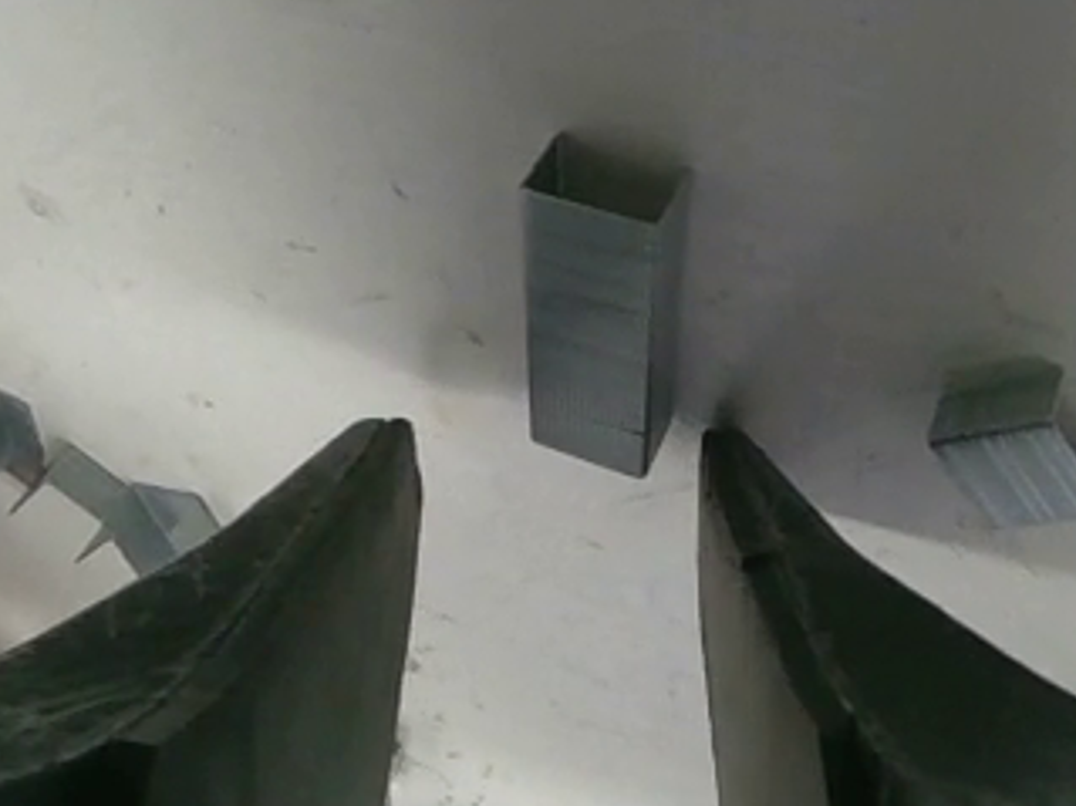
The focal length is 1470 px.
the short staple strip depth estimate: 5.2 in
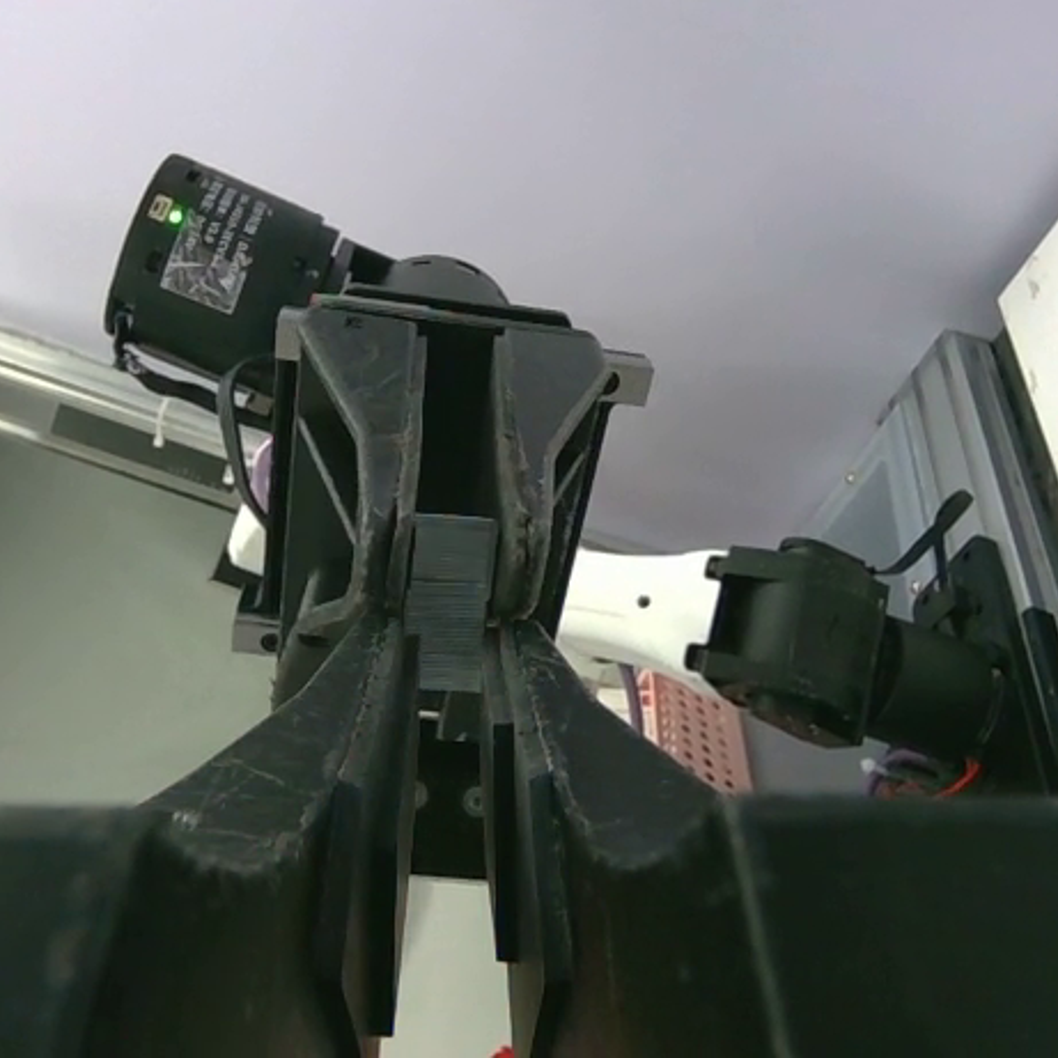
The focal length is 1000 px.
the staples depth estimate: 5.5 in
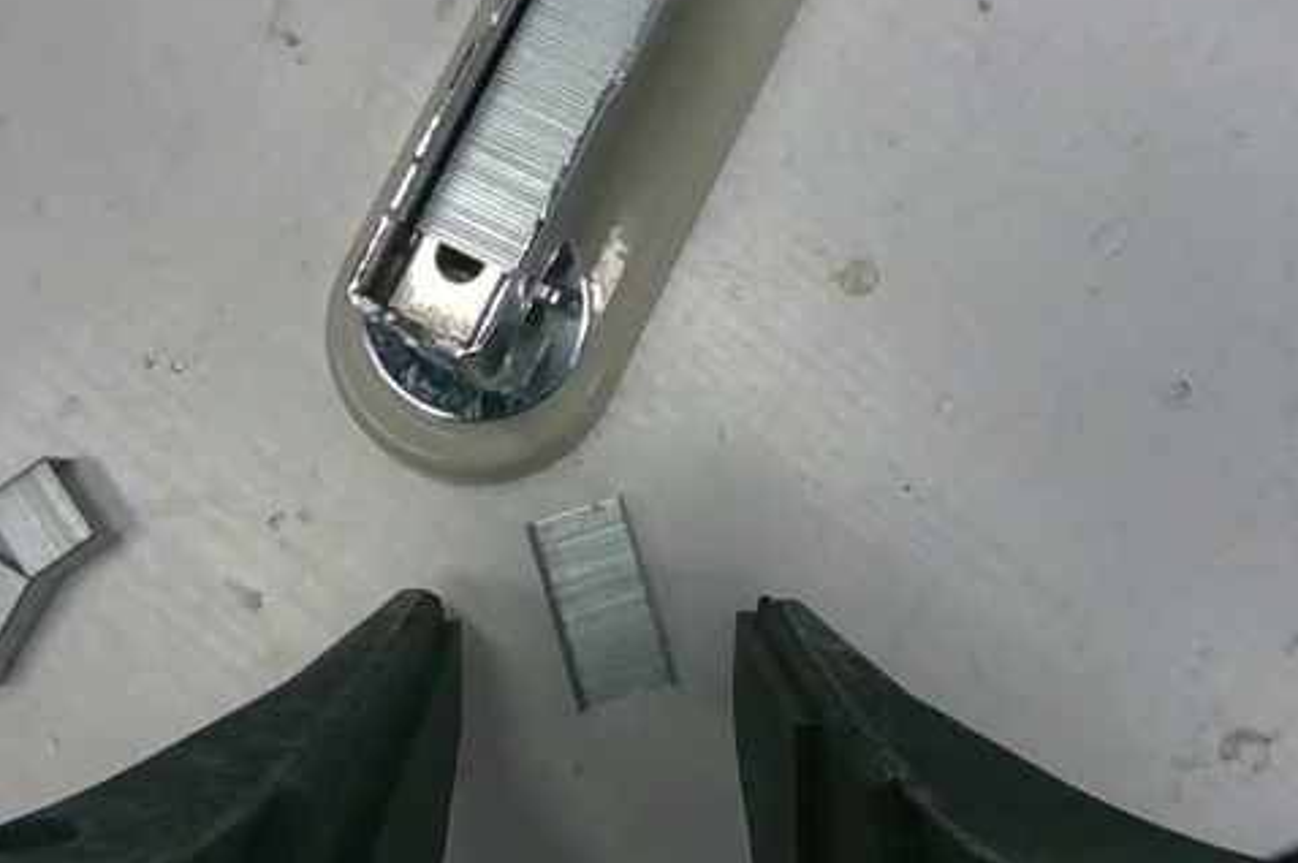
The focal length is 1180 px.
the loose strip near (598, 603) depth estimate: 6.0 in
